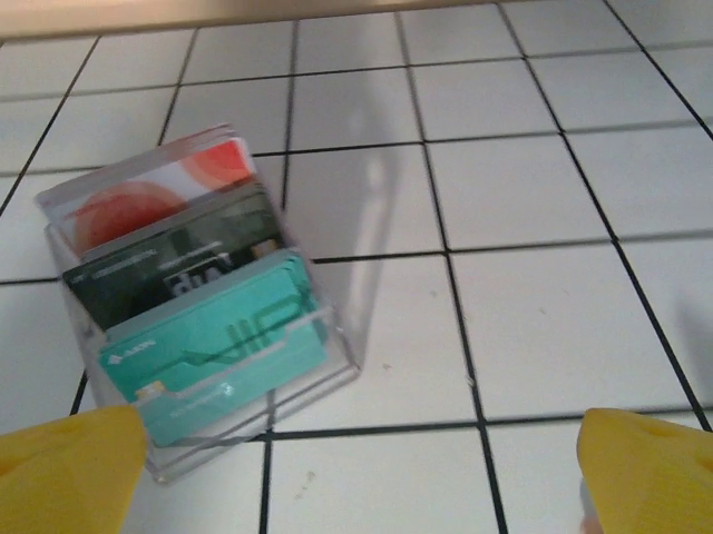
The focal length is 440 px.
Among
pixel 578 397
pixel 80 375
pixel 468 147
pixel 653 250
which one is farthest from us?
pixel 468 147

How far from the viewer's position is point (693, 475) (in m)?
0.07

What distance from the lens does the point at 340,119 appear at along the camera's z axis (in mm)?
339

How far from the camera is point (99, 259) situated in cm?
18.6

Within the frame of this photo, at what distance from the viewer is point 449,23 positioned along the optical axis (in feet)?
1.35

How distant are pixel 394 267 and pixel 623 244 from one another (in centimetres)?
13.5

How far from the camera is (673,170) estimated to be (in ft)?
0.94

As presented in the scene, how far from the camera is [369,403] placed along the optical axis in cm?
21.2

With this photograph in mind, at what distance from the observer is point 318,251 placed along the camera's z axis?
0.875 feet

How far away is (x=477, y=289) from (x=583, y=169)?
12.5 cm

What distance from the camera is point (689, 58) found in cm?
35.8

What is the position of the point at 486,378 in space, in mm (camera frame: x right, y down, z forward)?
(65, 54, 216)

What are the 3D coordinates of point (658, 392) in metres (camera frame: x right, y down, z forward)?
(0.144, 0.058, 0.207)

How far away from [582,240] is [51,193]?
278mm

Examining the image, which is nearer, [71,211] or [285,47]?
[71,211]

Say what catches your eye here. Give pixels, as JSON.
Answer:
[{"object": "clear plastic box", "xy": [335, 356]}]

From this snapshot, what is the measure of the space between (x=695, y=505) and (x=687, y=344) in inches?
7.67

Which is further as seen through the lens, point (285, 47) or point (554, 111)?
point (285, 47)
